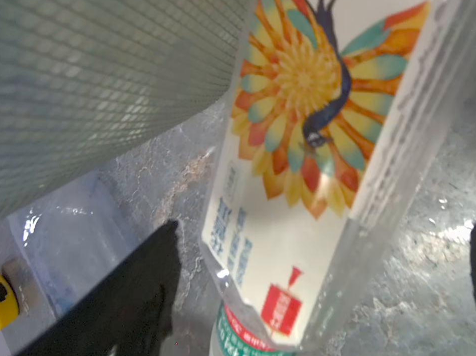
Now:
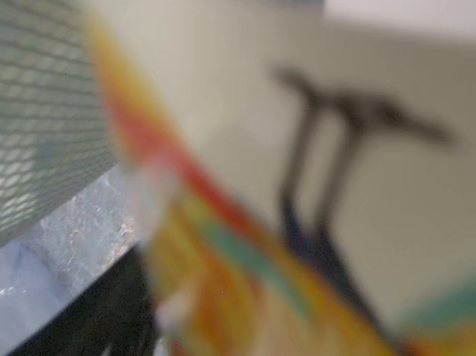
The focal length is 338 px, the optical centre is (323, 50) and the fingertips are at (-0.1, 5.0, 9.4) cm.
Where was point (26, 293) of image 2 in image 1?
[93, 215]
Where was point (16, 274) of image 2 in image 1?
[90, 197]
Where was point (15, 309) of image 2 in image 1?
[85, 225]
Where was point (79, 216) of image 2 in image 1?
[151, 155]
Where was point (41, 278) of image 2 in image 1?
[108, 204]
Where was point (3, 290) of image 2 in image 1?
[76, 209]
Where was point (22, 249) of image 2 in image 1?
[96, 179]
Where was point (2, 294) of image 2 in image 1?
[75, 212]
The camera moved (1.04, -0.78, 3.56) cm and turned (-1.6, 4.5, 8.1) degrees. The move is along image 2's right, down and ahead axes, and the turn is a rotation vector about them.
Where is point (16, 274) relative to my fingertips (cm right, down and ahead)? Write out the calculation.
Match in image 1: (90, 197)
Lens distortion: small
Without the rotation = (90, 197) rotated by (1.6, -4.5, -8.1) degrees = (76, 228)
Parallax in x = 76 − 16 = 60 px
Pixels from centre = 76 − 323 = -247 px
Depth = (focal length × move right − pixels from centre × move ahead) ÷ parallax = (338 × 1.04 − (-247) × 3.56) ÷ 60 = (351.52 − (-879.32)) ÷ 60 = 1230.84 ÷ 60 = 20.5 cm
Right of the camera ≈ -18.7 cm
Down from the camera ≈ 12.8 cm
Offset = (right, down, depth) − fingertips = (-18.7, 12.8, 20.5) − (-0.1, 5.0, 9.4) = (-18.6, 7.8, 11.1) cm
Between the fingers? no
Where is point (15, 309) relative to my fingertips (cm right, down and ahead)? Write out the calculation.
Match in image 1: (85, 225)
Lens distortion: small
Without the rotation = (85, 225) rotated by (1.6, -4.5, -8.1) degrees = (76, 258)
Parallax in x = 76 − 15 = 61 px
Pixels from centre = 76 − 323 = -247 px
Depth = (focal length × move right − pixels from centre × move ahead) ÷ parallax = (338 × 1.04 − (-247) × 3.56) ÷ 61 = (351.52 − (-879.32)) ÷ 61 = 1230.84 ÷ 61 = 20.2 cm
Right of the camera ≈ -18.5 cm
Down from the camera ≈ 14.5 cm
Offset = (right, down, depth) − fingertips = (-18.5, 14.5, 20.2) − (-0.1, 5.0, 9.4) = (-18.4, 9.5, 10.8) cm
Between the fingers? no
